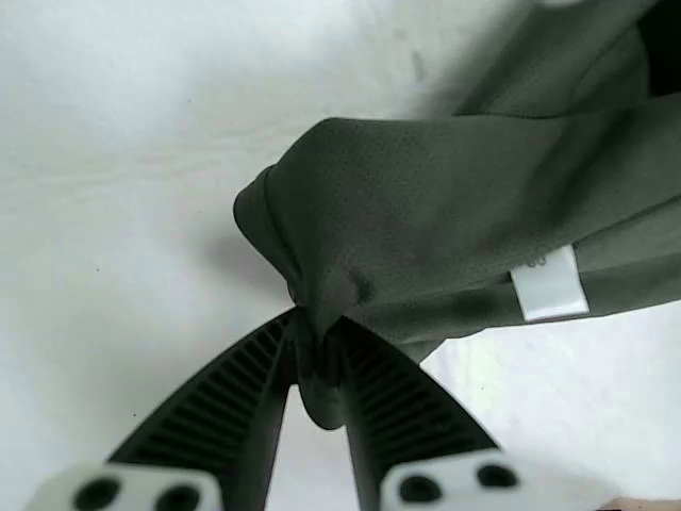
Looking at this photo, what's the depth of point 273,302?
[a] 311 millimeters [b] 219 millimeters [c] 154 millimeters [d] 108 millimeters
[b] 219 millimeters
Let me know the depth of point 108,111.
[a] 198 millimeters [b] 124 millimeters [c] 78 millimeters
[a] 198 millimeters
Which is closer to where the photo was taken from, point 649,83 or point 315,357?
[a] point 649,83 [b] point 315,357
[b] point 315,357
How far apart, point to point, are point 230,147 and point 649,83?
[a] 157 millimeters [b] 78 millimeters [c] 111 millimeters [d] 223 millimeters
[a] 157 millimeters
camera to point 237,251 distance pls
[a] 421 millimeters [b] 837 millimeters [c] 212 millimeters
[c] 212 millimeters
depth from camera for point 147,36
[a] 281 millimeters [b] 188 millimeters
[b] 188 millimeters
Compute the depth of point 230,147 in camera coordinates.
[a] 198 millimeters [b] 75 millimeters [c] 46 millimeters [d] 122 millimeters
[a] 198 millimeters
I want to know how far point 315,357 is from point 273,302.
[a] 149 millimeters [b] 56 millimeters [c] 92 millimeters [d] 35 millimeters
[c] 92 millimeters
